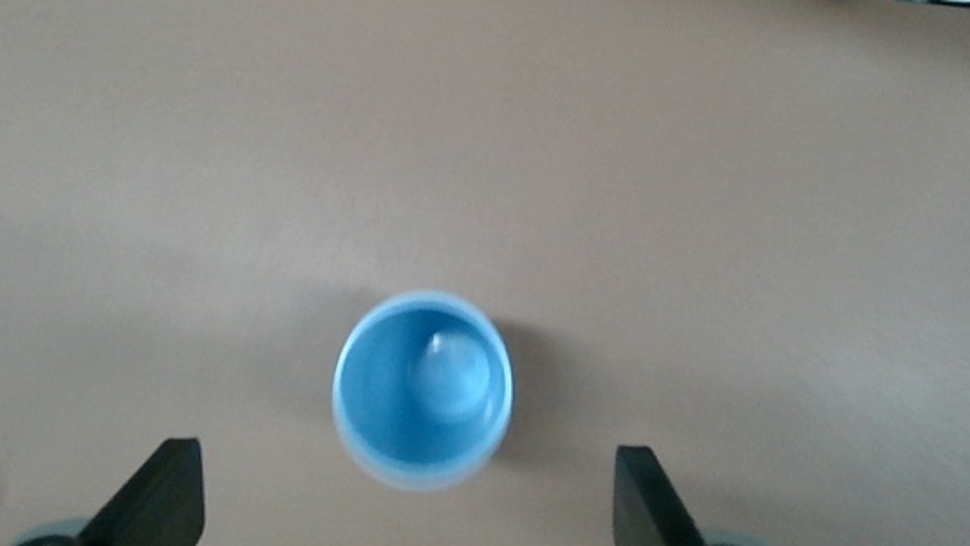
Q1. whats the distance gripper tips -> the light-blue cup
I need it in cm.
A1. 24.3

